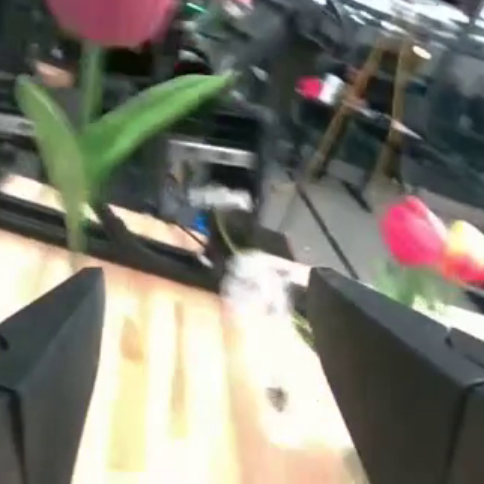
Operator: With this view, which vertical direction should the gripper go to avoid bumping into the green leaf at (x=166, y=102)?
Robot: down
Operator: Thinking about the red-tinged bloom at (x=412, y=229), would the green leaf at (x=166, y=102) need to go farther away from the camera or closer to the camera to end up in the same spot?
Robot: farther
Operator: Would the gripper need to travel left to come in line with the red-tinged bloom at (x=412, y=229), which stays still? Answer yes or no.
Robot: no
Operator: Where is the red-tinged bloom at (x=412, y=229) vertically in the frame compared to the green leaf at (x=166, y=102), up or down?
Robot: down
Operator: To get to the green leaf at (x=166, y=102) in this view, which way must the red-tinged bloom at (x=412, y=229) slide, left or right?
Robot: left
